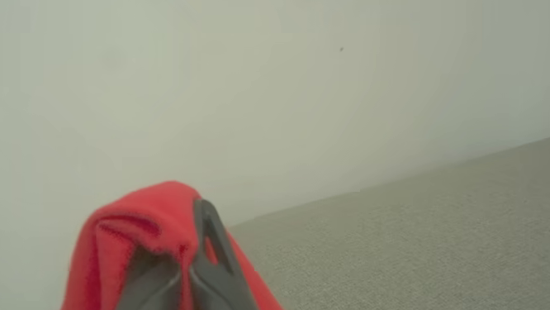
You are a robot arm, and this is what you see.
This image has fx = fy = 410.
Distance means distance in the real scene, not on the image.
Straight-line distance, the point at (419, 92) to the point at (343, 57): 18 cm.
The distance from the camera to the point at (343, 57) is 71 cm.
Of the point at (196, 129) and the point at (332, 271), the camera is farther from the point at (196, 129).
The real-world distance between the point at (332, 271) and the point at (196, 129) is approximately 32 cm.
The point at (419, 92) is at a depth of 79 cm.
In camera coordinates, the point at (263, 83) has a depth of 65 cm.
